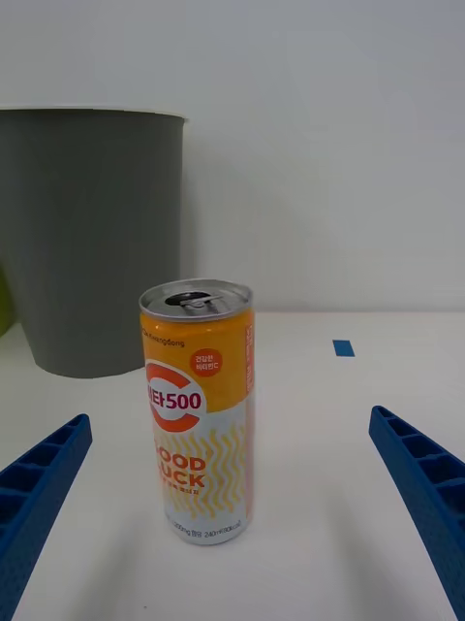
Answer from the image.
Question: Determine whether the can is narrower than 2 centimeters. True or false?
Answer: False

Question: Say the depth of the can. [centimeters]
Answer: About 15.3 centimeters

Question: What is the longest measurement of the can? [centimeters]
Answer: About 13.6 centimeters

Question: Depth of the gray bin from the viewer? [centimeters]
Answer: About 30.1 centimeters

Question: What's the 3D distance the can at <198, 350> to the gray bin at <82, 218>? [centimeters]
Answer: About 20.2 centimeters

